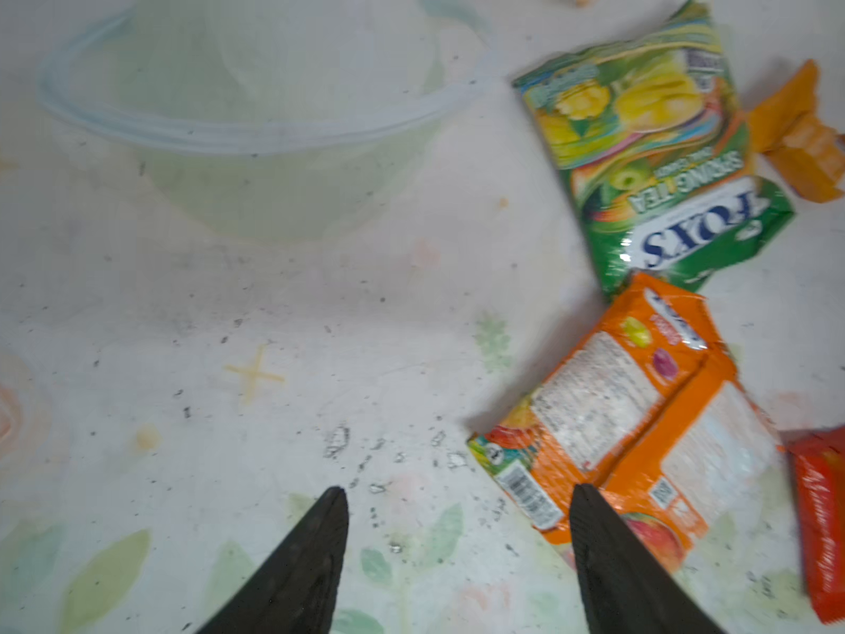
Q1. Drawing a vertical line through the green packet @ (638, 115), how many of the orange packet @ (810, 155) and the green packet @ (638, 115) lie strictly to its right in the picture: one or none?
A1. One.

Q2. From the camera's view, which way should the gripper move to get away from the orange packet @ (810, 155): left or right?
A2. Left.

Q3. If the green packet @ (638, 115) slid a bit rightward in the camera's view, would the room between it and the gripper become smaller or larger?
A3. Larger.

